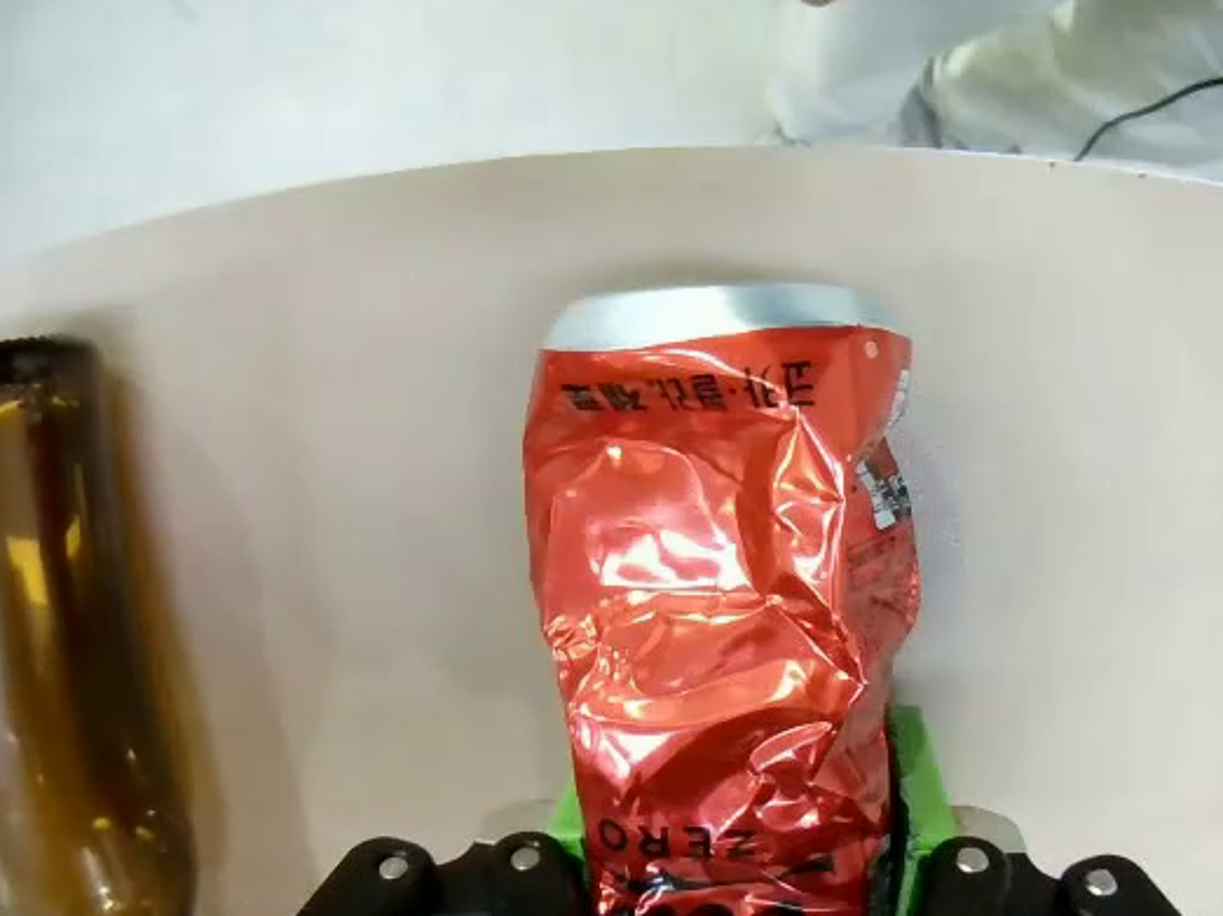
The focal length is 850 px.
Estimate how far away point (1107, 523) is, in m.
0.150
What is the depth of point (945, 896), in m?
0.094
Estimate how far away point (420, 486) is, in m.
0.145
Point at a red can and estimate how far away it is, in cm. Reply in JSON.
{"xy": [727, 579], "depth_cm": 10.8}
